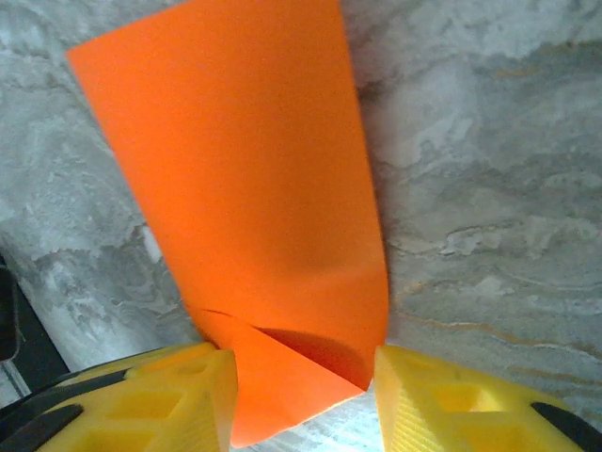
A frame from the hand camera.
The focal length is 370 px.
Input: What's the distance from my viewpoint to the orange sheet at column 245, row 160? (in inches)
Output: 4.0
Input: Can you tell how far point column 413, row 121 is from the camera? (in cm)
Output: 7.3
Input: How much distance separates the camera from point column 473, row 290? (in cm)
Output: 7.9
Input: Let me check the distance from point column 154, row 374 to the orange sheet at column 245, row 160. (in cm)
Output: 5.7
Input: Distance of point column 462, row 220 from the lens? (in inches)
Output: 3.0
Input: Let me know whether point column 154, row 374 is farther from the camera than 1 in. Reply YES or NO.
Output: YES.
